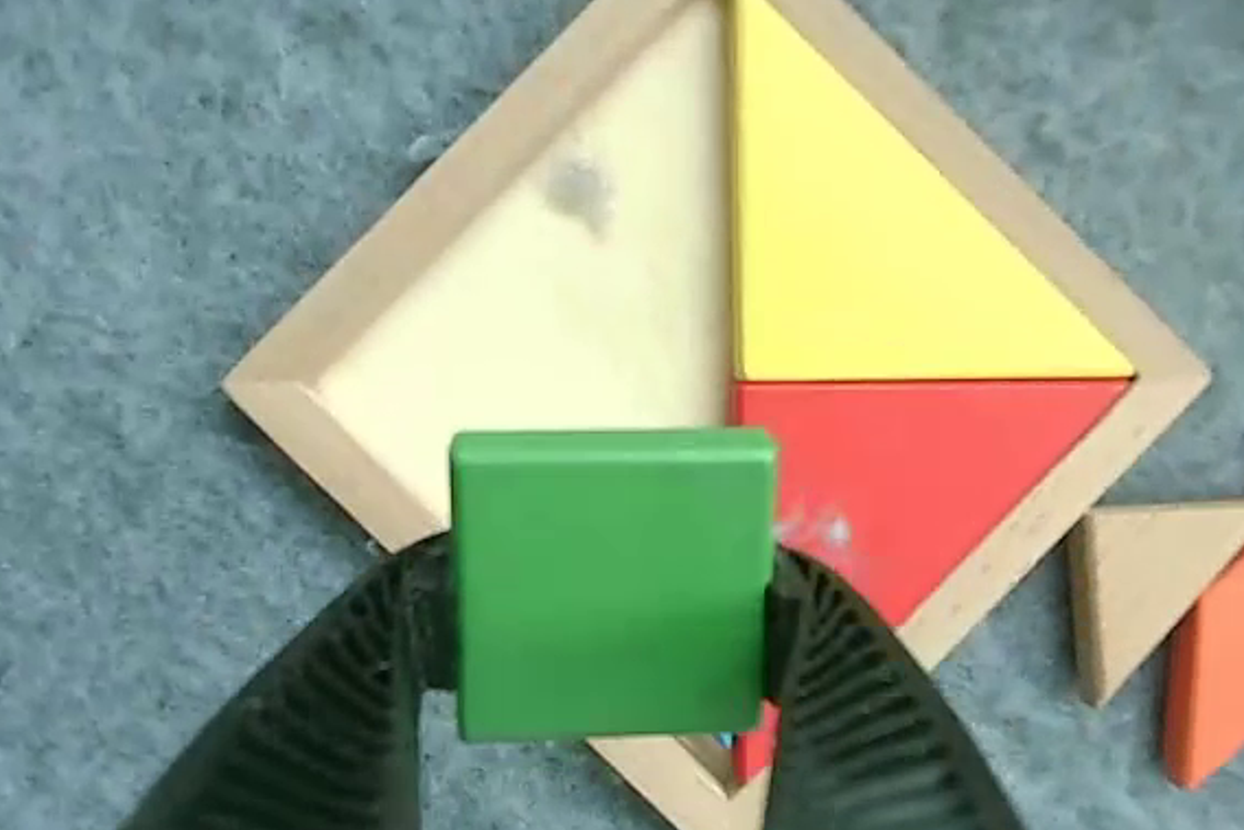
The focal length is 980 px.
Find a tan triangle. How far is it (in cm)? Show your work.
Position in the image: (1142, 590)
Endpoints: (1083, 517), (1188, 607)
Apparent size = √((1188 - 1083)² + (607 - 517)²) = 138 px
Physical size ≈ 2.4 cm
Distance from the camera = focal length · physical size / apparent size = 980 · 2.4 / 138 = 17.0 cm
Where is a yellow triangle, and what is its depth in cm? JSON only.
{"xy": [874, 228], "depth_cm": 16.8}
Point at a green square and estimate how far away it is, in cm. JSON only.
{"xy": [612, 581], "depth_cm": 10.8}
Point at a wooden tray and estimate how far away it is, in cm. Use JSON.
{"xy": [469, 143], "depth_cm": 16.5}
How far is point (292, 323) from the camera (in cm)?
16.4
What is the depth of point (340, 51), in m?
0.174
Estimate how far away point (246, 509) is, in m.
0.174
